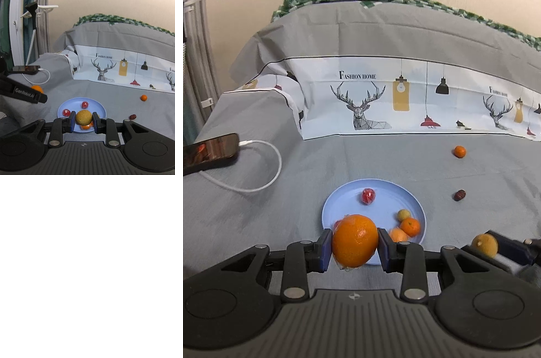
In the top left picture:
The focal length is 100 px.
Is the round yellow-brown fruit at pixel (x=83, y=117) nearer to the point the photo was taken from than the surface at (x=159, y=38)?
yes
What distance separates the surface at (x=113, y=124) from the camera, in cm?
8.5 centimeters
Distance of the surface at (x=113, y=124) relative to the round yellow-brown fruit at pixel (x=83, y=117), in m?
0.051 meters
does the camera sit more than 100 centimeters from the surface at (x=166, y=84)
no
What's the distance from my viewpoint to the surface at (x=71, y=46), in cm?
77.3 centimeters
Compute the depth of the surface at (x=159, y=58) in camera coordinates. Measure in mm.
606 millimeters
